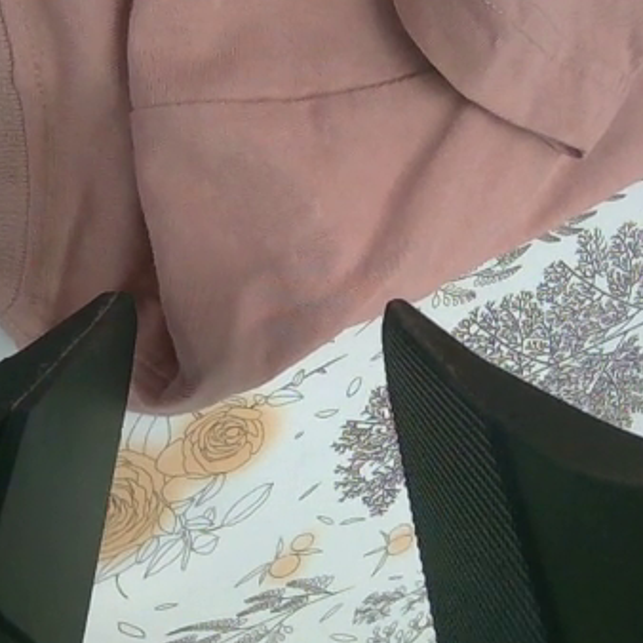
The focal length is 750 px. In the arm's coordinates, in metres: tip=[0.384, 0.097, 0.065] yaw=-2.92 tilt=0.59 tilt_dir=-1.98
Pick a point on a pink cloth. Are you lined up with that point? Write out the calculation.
Pink cloth: at (276, 38)
Spot straight below the gripper: (224, 275)
Offset right in the picture ≈ 0.020 m
Offset up in the picture ≈ 0.047 m
Picture right, in the arm's axes = (cos(yaw), sin(yaw)) = (cos(-2.92), sin(-2.92)) = (-0.976, -0.220)
Picture up, in the arm's axes = (-sin(yaw), cos(yaw)) = (0.220, -0.976)
Move = offset right * picture right + offset up * picture up = 0.020 * (-0.976, -0.220) + 0.047 * (0.220, -0.976) = (-0.009, -0.050) m
Target = tip + move = (0.384, 0.097) + (-0.009, -0.050) = (0.375, 0.047) m
Length of the move = sqrt((-0.009)^2 + (-0.050)^2) = 0.051 m
Lined up (within 0.02 m)? 0.051 >= 0.02, so no
